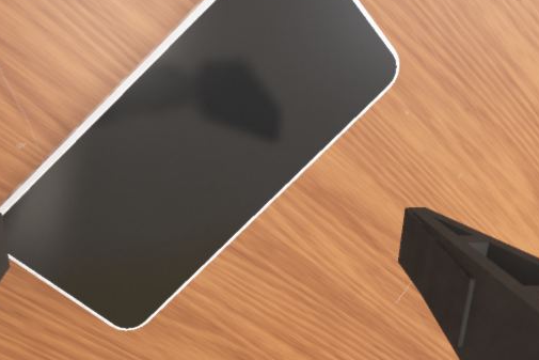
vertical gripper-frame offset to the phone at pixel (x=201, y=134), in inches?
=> Up: 0.6 in
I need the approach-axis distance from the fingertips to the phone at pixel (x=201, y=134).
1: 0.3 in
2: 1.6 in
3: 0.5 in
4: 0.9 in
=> 2
